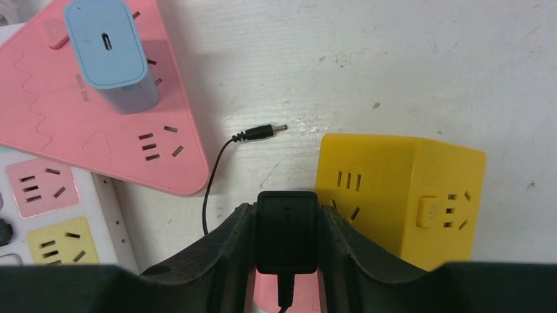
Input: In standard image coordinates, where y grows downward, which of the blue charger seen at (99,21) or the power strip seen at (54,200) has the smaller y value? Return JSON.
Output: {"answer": "the blue charger"}
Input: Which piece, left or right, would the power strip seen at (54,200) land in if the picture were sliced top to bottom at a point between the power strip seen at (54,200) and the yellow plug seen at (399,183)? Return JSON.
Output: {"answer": "left"}
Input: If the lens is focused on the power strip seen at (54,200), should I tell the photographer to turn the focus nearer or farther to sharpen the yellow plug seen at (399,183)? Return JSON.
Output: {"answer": "nearer"}
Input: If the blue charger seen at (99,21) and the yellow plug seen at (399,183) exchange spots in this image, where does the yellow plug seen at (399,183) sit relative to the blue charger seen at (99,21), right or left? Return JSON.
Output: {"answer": "left"}
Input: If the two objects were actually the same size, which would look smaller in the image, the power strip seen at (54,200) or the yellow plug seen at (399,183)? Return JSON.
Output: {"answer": "the power strip"}
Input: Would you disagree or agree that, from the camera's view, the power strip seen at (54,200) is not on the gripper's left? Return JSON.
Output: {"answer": "disagree"}
